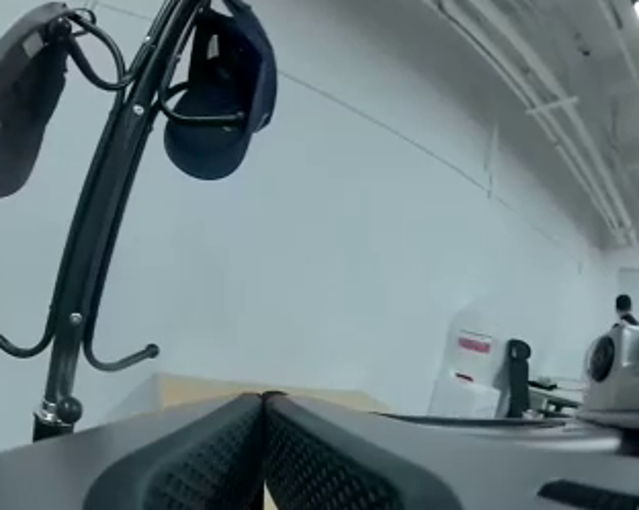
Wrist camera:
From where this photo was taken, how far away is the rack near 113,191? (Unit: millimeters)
Looks like 308 millimeters.
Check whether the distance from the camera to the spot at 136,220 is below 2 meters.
Yep
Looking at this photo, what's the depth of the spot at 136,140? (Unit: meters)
Estimated at 0.321 meters.
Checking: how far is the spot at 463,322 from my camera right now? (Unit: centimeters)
Roughly 196.7 centimeters.
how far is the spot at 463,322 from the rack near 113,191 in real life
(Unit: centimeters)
Estimated: 209.9 centimeters.
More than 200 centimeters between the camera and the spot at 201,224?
Nope
